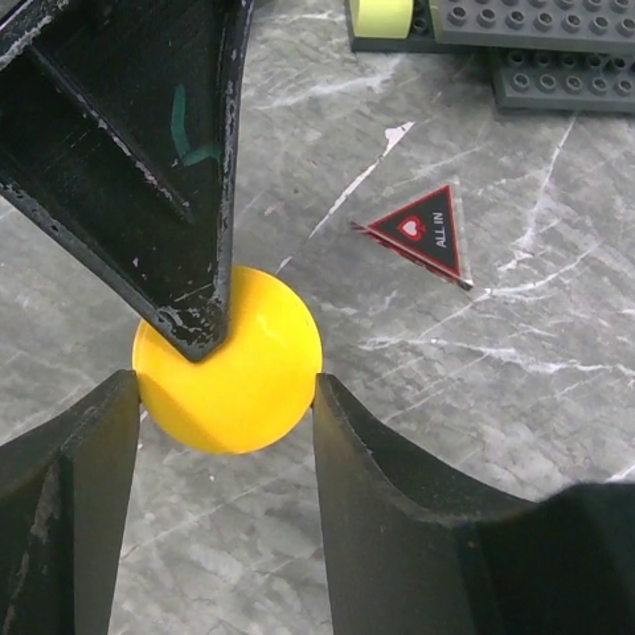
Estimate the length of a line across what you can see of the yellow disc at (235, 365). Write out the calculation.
Real size ≈ 4.8 cm
Opposite edges: (152, 416), (312, 320)
Size in pixels = √((312 − 152)² + (416 − 320)²) = 187 px
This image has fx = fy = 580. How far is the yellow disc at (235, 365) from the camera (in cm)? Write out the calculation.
Depth = focal length × real size / size in pixels = 580 × 4.8 / 187 = 14.9 cm
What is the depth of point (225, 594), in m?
0.25
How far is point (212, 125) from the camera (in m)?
0.13
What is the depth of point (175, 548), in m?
0.25
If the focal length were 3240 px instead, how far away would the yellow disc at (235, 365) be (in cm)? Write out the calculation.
Depth = focal length × real size / size in pixels = 3240 × 4.8 / 187 = 83.2 cm
